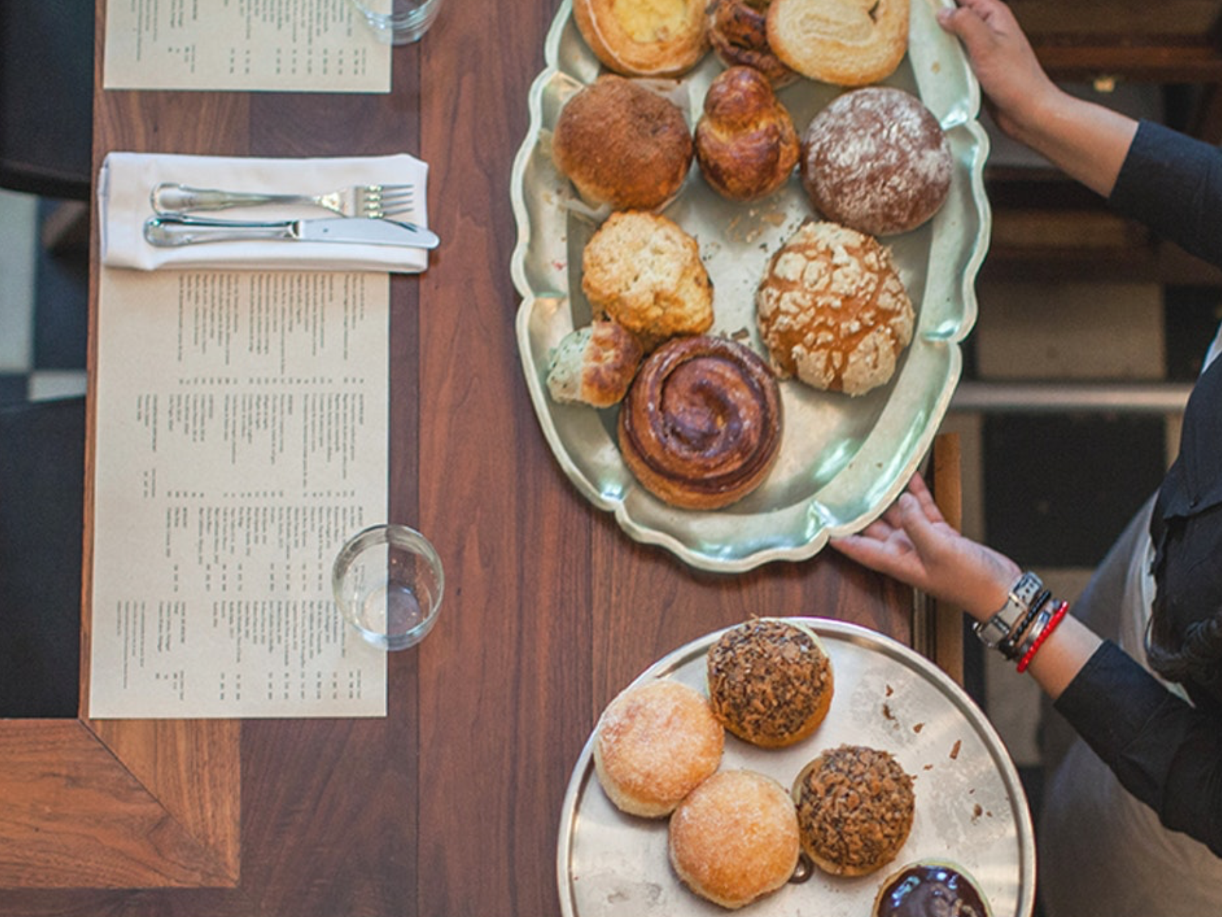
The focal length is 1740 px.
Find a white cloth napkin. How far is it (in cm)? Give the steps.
Position in the image: (252, 178)
Endpoints: (98, 207), (425, 214)
Span in pixels = √((425 − 98)² + (214 − 207)²) = 327 px
Actual span ≈ 24.3 cm
Depth = focal length × actual span ÷ span in pixels = 1740 × 24.3 ÷ 327 = 129.3 cm
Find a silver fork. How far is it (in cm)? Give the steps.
Position in the image: (330, 199)
Endpoints: (152, 199), (411, 199)
Span in pixels = 411 − 152 = 259 px
Actual span ≈ 19.2 cm
Depth = focal length × actual span ÷ span in pixels = 1740 × 19.2 ÷ 259 = 129.0 cm
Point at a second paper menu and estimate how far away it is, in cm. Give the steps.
Position in the image: (236, 489)
Endpoints: (214, 717), (251, 273)
Span in pixels = √((251 − 214)² + (717 − 273)²) = 446 px
Actual span ≈ 32.6 cm
Depth = focal length × actual span ÷ span in pixels = 1740 × 32.6 ÷ 446 = 127.2 cm
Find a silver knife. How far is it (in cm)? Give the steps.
Position in the image: (286, 231)
Endpoints: (145, 229), (435, 233)
Span in pixels = √((435 − 145)² + (233 − 229)²) = 290 px
Actual span ≈ 21.5 cm
Depth = focal length × actual span ÷ span in pixels = 1740 × 21.5 ÷ 290 = 129.0 cm
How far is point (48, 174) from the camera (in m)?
1.452
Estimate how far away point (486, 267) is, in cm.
129.8
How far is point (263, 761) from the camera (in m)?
1.243
